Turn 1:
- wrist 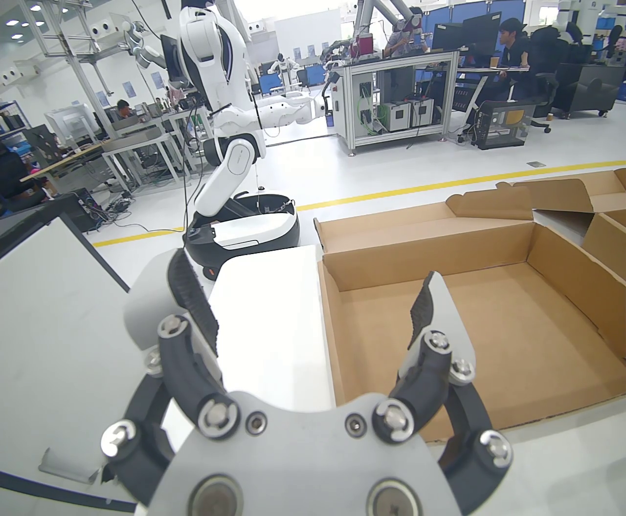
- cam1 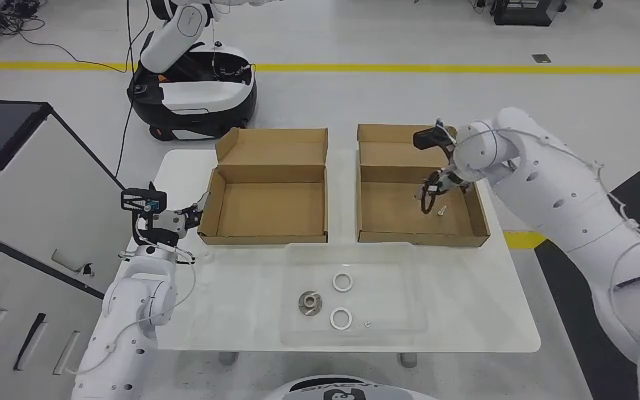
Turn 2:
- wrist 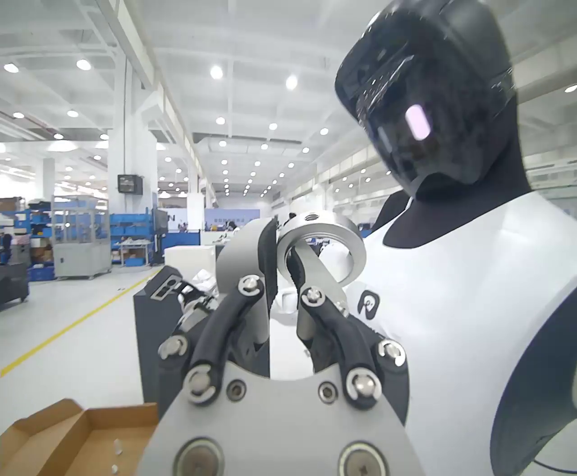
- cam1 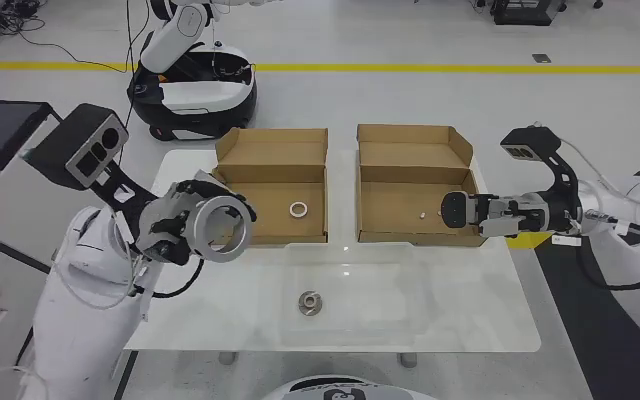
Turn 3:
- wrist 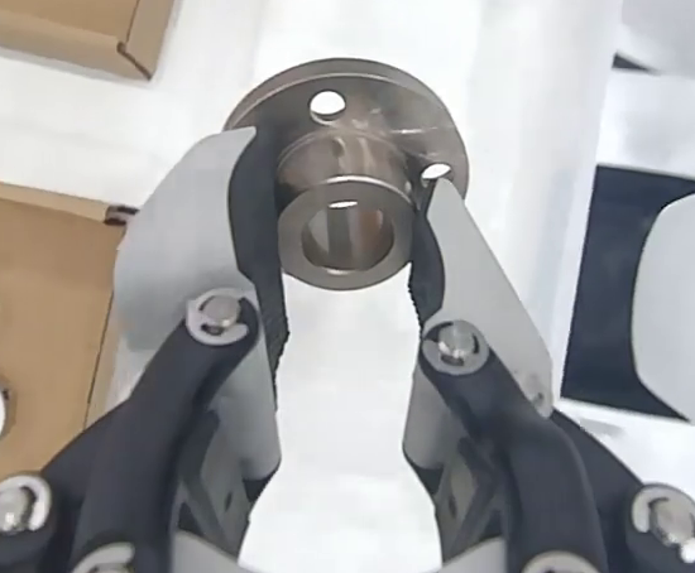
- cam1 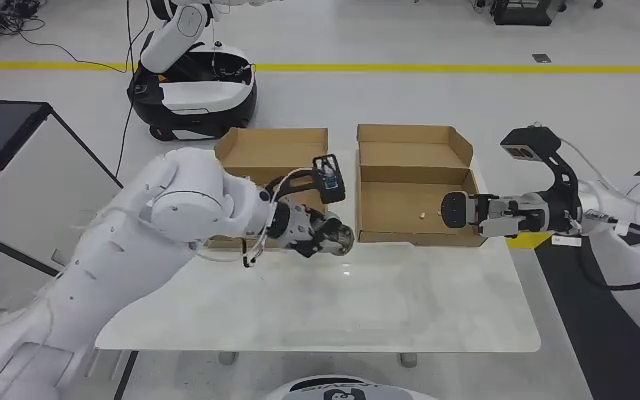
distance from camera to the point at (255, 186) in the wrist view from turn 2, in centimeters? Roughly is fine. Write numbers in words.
eight hundred thirty centimetres
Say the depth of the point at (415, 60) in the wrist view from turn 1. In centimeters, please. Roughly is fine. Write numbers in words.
two hundred thirty-four centimetres
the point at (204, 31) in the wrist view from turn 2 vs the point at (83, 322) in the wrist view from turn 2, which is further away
the point at (204, 31) in the wrist view from turn 2
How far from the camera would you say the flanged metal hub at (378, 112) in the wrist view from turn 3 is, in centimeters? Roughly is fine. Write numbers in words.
twelve centimetres
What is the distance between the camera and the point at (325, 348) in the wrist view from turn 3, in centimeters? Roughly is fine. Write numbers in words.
thirty-eight centimetres
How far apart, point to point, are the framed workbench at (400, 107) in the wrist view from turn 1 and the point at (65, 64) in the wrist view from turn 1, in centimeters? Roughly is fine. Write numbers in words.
five hundred thirty-six centimetres
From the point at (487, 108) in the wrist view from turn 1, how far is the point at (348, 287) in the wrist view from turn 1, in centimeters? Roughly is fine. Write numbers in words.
three hundred five centimetres
